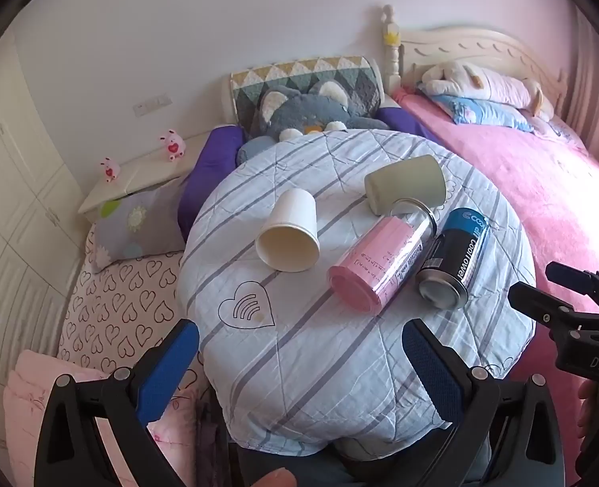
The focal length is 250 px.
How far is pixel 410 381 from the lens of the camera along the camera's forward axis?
0.196m

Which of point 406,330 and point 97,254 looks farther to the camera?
point 97,254

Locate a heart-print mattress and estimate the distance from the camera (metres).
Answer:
(117, 307), 0.811 metres

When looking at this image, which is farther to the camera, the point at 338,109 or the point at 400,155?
the point at 338,109

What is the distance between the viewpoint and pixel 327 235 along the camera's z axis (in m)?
0.328

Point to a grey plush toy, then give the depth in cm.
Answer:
(304, 115), 89.2 cm

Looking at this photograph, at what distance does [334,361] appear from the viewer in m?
0.223

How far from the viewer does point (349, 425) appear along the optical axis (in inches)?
7.27

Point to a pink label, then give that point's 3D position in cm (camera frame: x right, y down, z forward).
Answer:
(378,259), at (7.4, 1.5, 22.3)

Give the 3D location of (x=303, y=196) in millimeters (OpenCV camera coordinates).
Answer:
(5, -59, 311)

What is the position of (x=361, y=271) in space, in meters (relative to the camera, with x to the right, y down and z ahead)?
(0.057, 0.025, 0.218)

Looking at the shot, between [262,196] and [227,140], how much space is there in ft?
2.167

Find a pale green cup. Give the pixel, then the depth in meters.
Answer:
(406,183), 0.296 meters

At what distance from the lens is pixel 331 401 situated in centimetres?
19.8

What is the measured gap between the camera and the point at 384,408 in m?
0.185

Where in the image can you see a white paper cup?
(290, 231)

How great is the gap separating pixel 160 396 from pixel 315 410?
17.9 centimetres

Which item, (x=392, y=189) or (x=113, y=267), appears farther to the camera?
(x=113, y=267)

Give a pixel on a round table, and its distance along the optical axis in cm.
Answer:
[304, 367], 22.4 cm

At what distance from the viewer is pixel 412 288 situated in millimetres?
261

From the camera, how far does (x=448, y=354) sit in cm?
7.4

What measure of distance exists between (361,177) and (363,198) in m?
0.054

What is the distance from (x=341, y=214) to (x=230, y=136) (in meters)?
0.805
